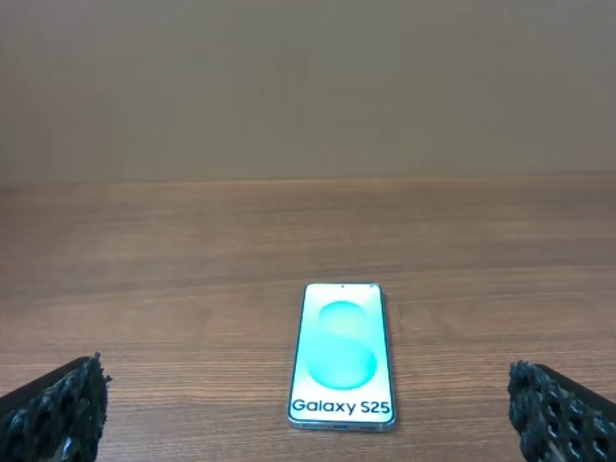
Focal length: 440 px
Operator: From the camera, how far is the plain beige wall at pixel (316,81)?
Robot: 55.9 centimetres.
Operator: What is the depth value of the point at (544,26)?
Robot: 52.5 centimetres.
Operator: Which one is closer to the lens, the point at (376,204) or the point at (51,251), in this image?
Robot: The point at (51,251).
